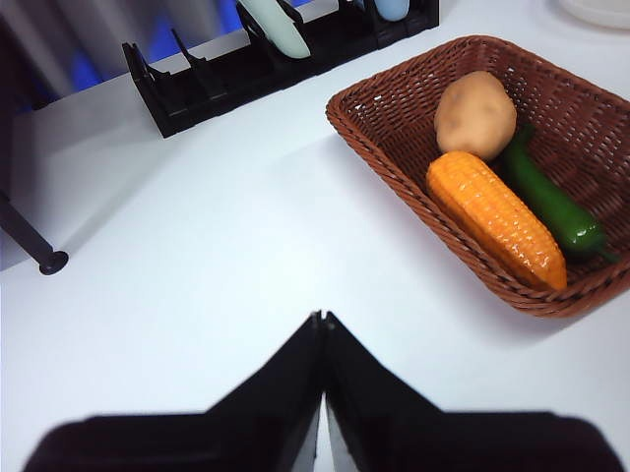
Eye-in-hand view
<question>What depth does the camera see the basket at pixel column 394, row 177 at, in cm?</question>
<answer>35.0 centimeters</answer>
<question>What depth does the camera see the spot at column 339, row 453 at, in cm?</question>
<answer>9.8 centimeters</answer>
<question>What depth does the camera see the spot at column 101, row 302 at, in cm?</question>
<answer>40.7 centimeters</answer>
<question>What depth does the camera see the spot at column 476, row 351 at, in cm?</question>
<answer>31.0 centimeters</answer>
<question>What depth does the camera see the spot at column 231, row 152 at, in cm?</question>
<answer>52.4 centimeters</answer>
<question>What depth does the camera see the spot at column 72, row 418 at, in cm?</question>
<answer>33.7 centimeters</answer>
